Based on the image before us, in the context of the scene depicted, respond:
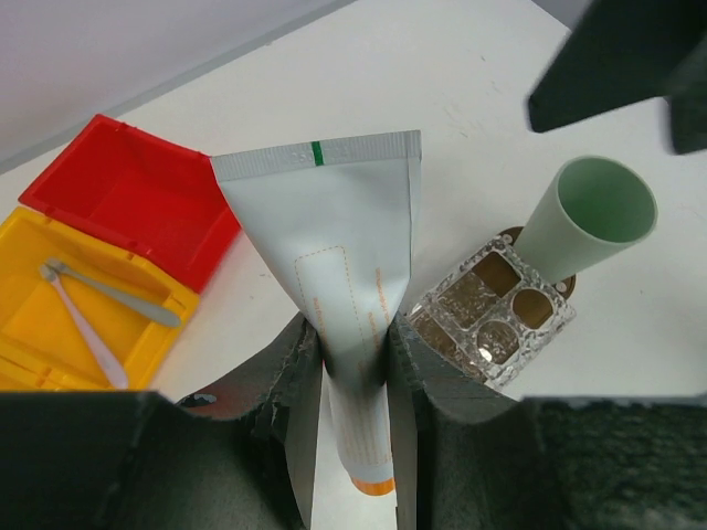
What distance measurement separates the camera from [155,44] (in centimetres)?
54.0

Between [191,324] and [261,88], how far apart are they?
1.088ft

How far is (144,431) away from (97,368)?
1.467 ft

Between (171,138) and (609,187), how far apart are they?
49.1 centimetres

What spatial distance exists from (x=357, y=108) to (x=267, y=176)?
20.15 inches

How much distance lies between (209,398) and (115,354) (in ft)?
1.320

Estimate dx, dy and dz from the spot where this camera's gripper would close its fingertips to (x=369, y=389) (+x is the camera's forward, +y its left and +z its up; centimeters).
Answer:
(-0.7, -0.5, -2.1)

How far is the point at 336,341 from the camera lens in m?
0.128

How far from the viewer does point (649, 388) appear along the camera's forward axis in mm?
448

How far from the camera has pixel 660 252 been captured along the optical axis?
51.5 centimetres

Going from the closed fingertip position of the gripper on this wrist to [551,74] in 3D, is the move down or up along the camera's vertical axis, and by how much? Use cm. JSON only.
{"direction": "up", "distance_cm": 8.9}

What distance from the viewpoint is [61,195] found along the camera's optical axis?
1.408 feet

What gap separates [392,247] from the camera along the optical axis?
11.5cm

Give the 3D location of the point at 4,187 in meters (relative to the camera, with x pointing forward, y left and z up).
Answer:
(0.497, 0.405, 0.095)

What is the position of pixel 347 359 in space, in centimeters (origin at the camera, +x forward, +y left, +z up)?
(13.3, 0.2, -2.8)

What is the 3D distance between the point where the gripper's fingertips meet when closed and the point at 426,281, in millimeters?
340

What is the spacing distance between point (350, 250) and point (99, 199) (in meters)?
0.467

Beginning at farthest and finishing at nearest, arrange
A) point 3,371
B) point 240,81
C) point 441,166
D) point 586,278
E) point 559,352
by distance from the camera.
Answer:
point 240,81 > point 441,166 > point 586,278 > point 559,352 > point 3,371

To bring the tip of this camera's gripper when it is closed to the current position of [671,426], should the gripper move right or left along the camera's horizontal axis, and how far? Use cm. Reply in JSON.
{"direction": "right", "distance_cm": 2.4}

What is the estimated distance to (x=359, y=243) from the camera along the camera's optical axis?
0.112 meters

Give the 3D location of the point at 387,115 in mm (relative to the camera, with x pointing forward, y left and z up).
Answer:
(574, -44, 205)

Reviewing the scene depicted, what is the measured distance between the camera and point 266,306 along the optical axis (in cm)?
45.8

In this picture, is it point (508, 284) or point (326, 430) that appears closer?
point (508, 284)

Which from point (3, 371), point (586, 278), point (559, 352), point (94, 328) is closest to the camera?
point (3, 371)

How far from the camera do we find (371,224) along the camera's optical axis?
0.110 metres

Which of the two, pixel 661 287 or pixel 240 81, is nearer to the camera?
pixel 661 287

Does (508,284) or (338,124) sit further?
(338,124)
